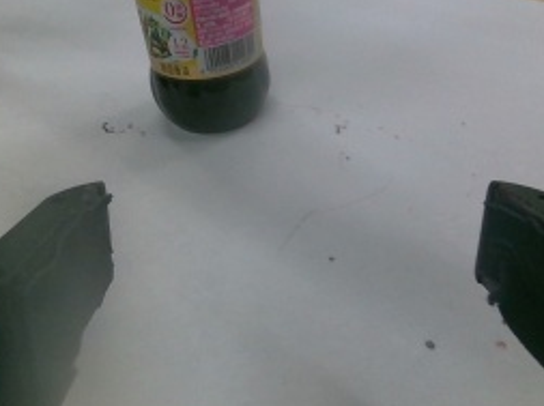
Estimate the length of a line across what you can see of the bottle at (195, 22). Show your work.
Real size ≈ 5.5 cm
Opposite edges: (142, 28), (258, 16)
Size in pixels = √((258 − 142)² + (28 − 16)²) = 117 px
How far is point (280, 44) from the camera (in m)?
0.328
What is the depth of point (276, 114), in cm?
26.1
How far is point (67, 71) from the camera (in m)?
0.329
